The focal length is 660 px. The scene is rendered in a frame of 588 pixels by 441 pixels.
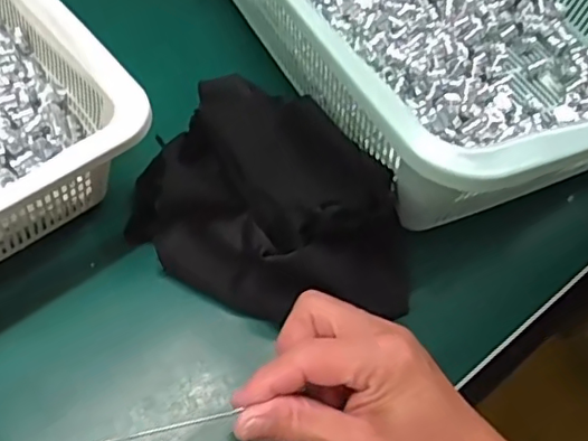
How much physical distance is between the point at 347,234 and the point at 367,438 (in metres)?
0.117

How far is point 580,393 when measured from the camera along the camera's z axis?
1.379 metres

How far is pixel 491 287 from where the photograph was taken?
0.549 m

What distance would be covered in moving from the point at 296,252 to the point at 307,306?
0.122ft

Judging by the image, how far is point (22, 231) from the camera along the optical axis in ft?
1.292

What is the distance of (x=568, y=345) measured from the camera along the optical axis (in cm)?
134.3

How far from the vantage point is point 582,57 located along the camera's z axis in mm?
577

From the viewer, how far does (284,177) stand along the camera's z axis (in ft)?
1.328

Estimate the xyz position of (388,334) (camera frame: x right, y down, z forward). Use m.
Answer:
(0.046, 0.056, 0.332)

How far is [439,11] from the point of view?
1.936 ft

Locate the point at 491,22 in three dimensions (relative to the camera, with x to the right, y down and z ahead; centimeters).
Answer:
(16.9, -17.1, 58.7)

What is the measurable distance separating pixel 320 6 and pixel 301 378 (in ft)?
1.105

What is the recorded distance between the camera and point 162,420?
364mm

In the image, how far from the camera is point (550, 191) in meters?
0.520

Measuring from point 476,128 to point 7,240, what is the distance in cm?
33.2

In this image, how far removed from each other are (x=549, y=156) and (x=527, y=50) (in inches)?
9.85

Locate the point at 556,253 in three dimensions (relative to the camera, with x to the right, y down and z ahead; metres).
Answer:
(0.208, 0.027, 0.547)

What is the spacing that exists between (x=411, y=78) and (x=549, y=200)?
0.141 metres
